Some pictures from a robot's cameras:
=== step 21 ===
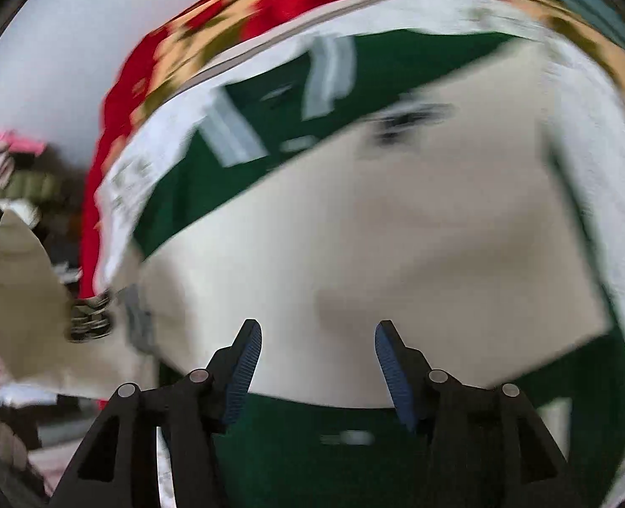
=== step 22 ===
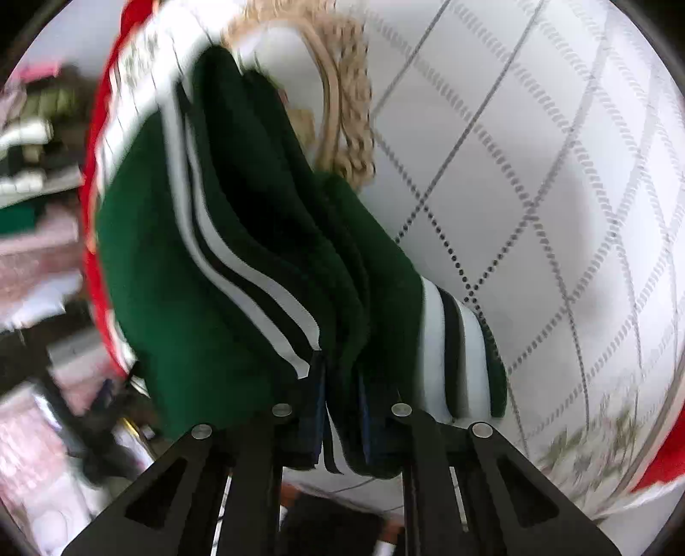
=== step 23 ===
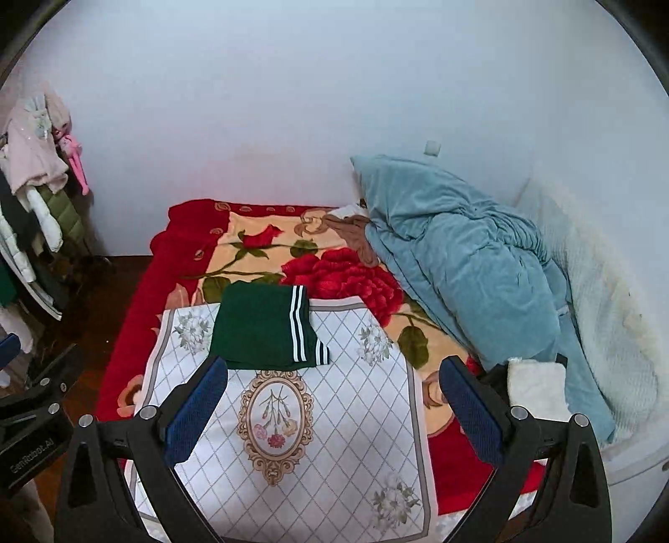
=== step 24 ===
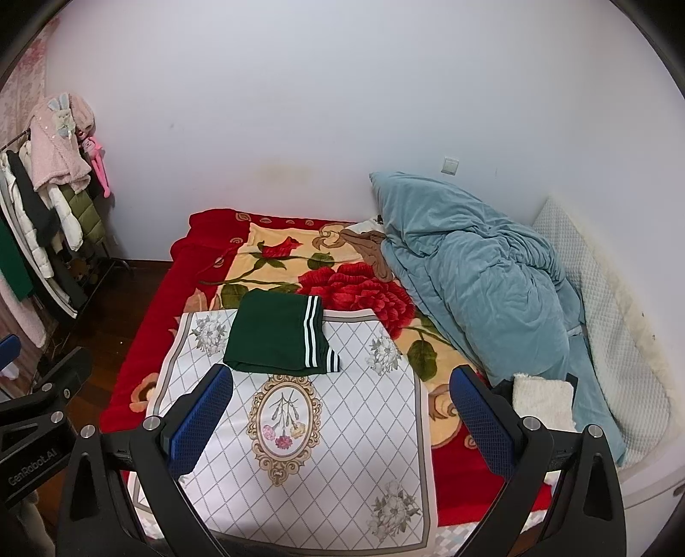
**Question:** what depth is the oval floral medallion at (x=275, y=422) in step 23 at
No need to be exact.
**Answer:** 58cm

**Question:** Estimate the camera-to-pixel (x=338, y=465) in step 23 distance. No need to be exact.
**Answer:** 52cm

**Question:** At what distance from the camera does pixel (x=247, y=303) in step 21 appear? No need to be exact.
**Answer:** 16cm

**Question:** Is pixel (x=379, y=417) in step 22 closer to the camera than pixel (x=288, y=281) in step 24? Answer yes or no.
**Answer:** yes

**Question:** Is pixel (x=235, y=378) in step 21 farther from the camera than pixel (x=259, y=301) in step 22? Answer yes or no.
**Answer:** no

